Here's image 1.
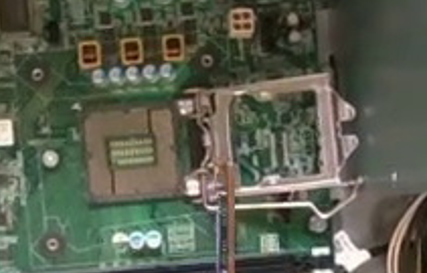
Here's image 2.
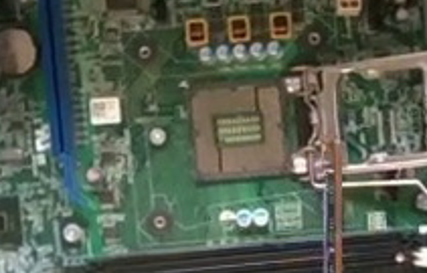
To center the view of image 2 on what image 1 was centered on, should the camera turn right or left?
right
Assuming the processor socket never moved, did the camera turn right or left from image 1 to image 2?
left
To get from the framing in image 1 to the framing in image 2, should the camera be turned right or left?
left
